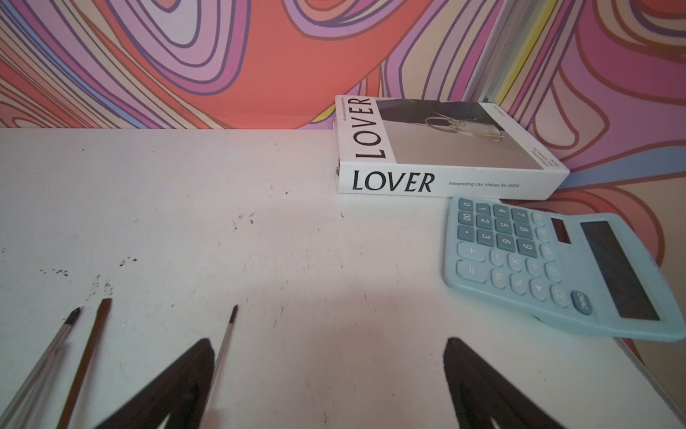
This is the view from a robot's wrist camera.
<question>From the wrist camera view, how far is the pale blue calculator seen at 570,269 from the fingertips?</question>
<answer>235 mm away.</answer>
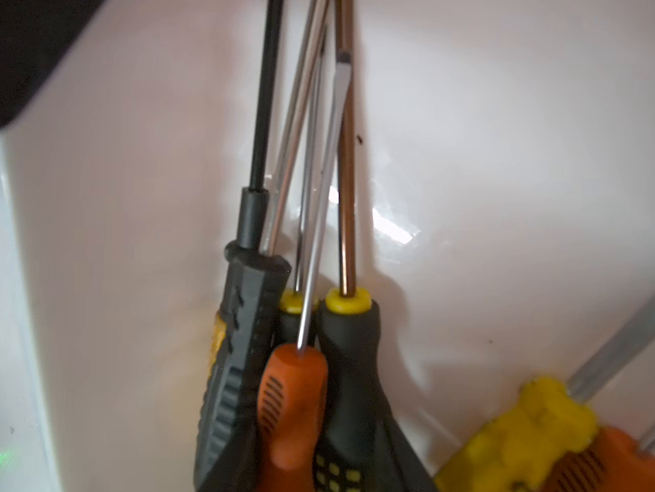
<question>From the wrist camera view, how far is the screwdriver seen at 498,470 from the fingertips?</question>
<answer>46 mm away.</answer>
